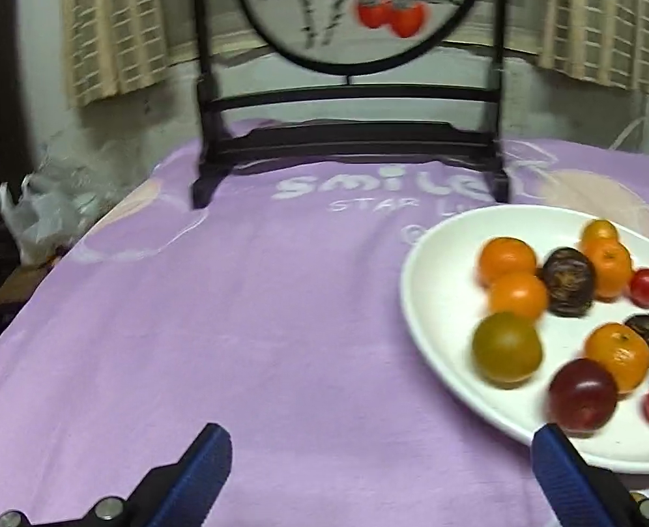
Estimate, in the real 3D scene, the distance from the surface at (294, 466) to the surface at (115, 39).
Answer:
About 111.3 centimeters
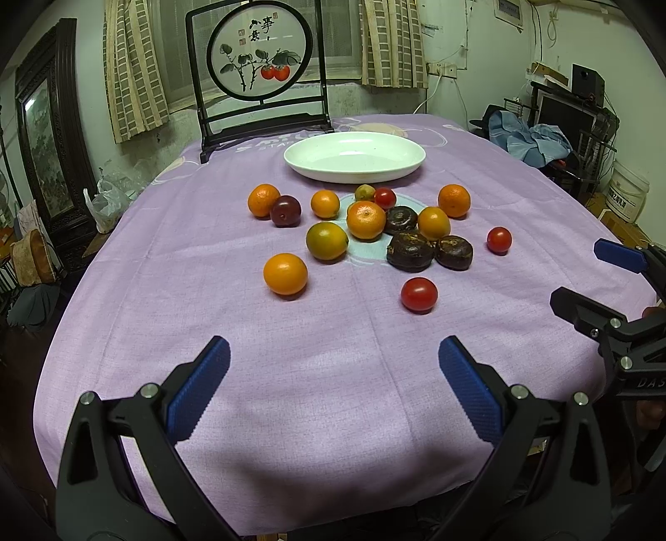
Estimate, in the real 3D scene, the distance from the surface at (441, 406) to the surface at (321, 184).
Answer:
About 34.6 centimeters
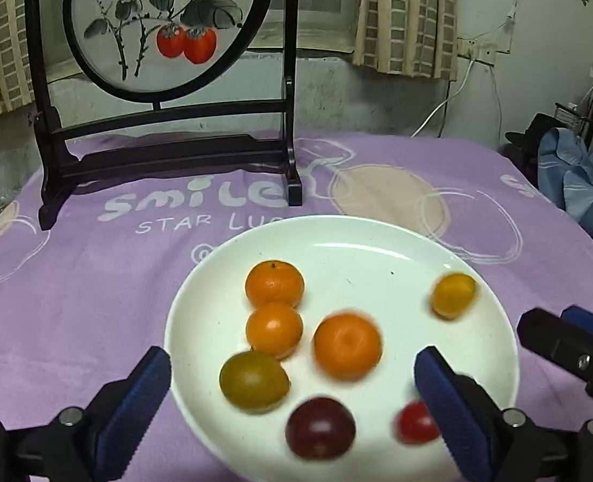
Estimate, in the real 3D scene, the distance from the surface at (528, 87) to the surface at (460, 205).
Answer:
About 113.0 centimeters
